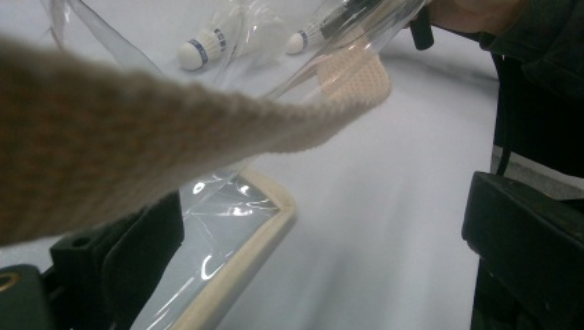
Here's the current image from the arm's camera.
- the spot at (x=532, y=57) distance from lens: 0.336 metres.
- the spot at (x=285, y=307) depth: 0.143 metres.
- distant one of the spot at (x=233, y=314), the spot at (x=307, y=244): The spot at (x=307, y=244).
- sensor-to-spot at (x=463, y=285) distance: 0.169 metres.
- more distant: the spot at (x=546, y=41) or the spot at (x=386, y=290): The spot at (x=546, y=41).
